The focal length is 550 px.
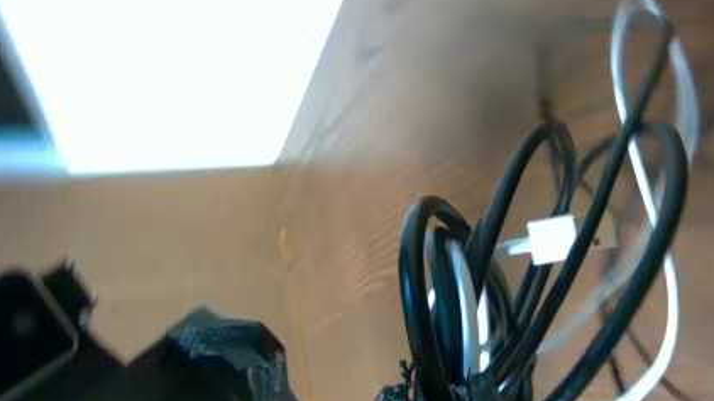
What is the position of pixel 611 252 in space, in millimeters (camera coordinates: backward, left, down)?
(-288, -140, 29)

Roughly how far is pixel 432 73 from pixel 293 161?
20.48 inches

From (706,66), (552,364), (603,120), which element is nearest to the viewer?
(706,66)

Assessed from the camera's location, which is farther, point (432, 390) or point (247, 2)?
point (247, 2)

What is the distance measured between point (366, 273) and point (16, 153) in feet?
2.188

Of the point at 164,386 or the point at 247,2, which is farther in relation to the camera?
the point at 247,2

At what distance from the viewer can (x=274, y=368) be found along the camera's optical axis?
20.1cm

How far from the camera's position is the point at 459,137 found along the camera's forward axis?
436mm

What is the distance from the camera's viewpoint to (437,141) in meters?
0.473

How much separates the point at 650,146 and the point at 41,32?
0.693 metres

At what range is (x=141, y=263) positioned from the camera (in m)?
0.978

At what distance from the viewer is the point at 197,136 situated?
964 mm

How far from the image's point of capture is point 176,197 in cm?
103.2

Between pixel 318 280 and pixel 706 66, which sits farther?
pixel 318 280

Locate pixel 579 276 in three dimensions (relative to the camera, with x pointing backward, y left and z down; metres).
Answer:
(-0.312, -0.133, 0.045)

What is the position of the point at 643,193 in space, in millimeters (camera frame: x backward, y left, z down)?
(-264, -145, -4)

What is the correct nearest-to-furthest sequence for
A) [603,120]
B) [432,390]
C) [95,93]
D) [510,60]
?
1. [432,390]
2. [603,120]
3. [510,60]
4. [95,93]

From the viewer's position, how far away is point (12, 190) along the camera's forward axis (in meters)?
0.953

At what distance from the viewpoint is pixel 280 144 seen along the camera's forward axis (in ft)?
3.385

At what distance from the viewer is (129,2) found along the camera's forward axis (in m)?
0.666

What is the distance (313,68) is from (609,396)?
63.3 cm

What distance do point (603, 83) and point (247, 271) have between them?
0.834 m

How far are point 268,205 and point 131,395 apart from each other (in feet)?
2.815
